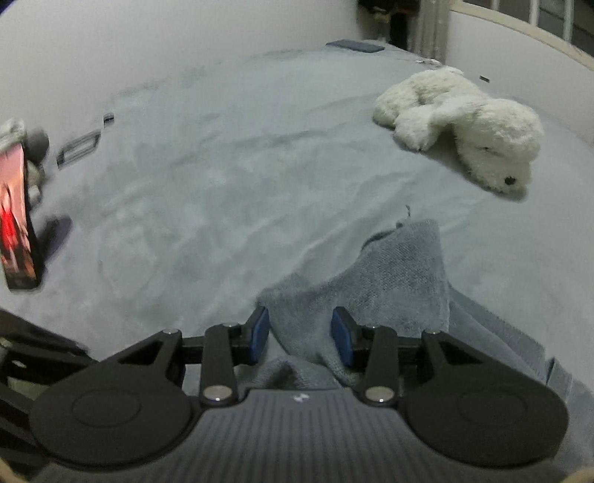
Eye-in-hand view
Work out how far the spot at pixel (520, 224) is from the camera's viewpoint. 23.9cm
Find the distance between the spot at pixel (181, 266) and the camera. 20.1cm
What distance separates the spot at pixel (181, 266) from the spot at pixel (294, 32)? 189.5cm
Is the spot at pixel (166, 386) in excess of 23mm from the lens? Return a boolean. true
